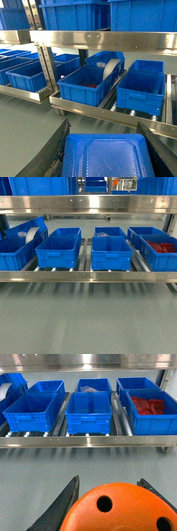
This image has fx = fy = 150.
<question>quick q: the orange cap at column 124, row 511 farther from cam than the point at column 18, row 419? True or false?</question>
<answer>false</answer>
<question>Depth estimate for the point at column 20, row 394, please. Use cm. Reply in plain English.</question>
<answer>Looking through the camera, the point at column 20, row 394 is about 161.1 centimeters away.</answer>
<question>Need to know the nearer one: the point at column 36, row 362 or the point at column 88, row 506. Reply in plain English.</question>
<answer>Comparing how far the point at column 36, row 362 and the point at column 88, row 506 are from the camera, the nearer is the point at column 88, row 506.</answer>
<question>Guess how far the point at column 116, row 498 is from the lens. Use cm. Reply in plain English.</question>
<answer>The point at column 116, row 498 has a depth from the camera of 6.6 centimeters.</answer>
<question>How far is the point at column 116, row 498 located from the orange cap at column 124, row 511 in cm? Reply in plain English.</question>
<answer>The segment joining the point at column 116, row 498 and the orange cap at column 124, row 511 has a length of 0.6 centimeters.</answer>
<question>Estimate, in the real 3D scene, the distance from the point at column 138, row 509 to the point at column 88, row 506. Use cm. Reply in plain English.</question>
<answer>The segment joining the point at column 138, row 509 and the point at column 88, row 506 has a length of 2.6 centimeters.</answer>
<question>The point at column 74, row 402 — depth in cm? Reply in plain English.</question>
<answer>In this image, the depth of the point at column 74, row 402 is roughly 138.5 centimeters.</answer>
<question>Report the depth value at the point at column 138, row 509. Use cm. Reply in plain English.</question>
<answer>From the lens, the point at column 138, row 509 is about 7.2 centimeters away.</answer>
